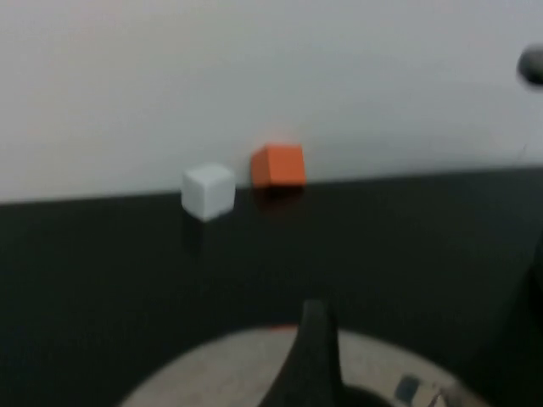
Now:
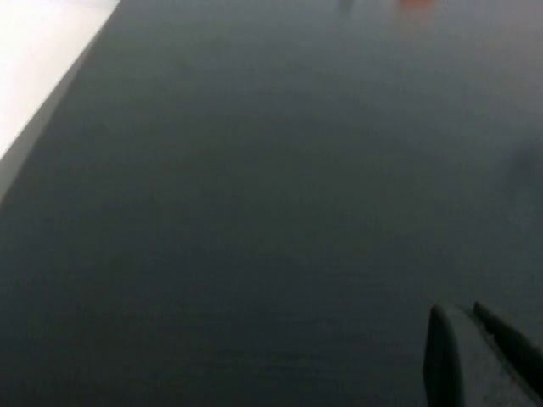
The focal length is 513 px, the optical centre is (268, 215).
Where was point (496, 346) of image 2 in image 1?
on the gripper
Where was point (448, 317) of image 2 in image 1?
on the gripper
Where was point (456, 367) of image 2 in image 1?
on the gripper
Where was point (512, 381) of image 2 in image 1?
on the gripper
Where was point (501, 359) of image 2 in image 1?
on the gripper
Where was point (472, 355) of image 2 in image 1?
on the gripper
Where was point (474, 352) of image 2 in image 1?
on the gripper
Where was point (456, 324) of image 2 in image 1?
on the gripper
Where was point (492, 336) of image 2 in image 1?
on the gripper
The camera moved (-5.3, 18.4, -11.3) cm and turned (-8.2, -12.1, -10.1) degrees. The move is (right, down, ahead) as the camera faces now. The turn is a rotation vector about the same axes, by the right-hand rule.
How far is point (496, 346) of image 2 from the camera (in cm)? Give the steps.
In image 1: it moves with the camera, so can't triangulate
Depth by eye ≈ 9.1 cm
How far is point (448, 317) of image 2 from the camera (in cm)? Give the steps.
In image 1: it moves with the camera, so can't triangulate
Depth by eye ≈ 10.4 cm
